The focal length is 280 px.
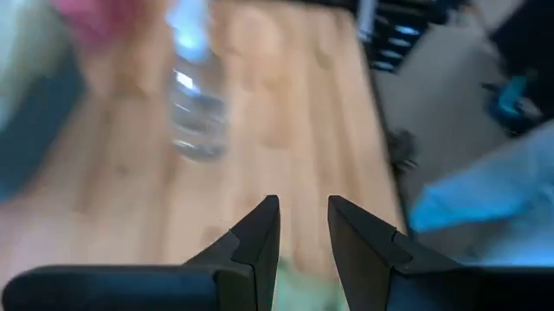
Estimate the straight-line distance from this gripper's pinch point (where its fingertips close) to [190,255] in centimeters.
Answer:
32.9

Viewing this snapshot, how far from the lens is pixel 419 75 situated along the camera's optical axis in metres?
1.934

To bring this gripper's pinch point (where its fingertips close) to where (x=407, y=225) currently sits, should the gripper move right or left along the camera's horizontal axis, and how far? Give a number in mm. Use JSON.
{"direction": "right", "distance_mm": 205}

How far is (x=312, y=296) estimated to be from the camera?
1.212 feet

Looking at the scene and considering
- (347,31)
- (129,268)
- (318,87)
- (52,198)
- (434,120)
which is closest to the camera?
(129,268)

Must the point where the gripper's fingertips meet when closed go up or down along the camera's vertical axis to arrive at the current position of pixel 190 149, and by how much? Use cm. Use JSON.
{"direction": "up", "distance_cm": 3.3}

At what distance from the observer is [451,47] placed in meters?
2.156

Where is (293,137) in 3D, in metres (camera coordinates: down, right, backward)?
(-0.037, 0.025, -0.509)

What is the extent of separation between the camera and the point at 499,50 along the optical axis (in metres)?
2.137

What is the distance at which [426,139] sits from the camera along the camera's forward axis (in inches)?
65.80

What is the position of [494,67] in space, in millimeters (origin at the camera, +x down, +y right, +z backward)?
(-693, 1650, -2125)

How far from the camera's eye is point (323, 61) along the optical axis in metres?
0.616

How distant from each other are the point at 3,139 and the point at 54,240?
14.0 centimetres

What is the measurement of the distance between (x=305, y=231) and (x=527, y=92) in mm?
2260

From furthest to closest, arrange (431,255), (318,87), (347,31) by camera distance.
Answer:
1. (347,31)
2. (318,87)
3. (431,255)

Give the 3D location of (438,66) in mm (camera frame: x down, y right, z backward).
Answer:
(-663, 1154, -2018)

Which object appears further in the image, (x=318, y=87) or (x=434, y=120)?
(x=434, y=120)

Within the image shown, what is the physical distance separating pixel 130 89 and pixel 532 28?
8.389 ft

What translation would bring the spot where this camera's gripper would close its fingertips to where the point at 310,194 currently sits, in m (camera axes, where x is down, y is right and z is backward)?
(0.041, 0.041, -0.353)

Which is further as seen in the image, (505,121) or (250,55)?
(505,121)

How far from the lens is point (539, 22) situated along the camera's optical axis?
185.5cm

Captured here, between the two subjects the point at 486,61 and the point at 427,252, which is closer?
the point at 427,252

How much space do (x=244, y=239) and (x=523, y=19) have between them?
275.9 centimetres

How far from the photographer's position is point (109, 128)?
451mm

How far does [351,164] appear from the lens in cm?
50.4

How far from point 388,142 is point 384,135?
0.097 ft

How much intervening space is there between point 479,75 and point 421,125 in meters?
0.799
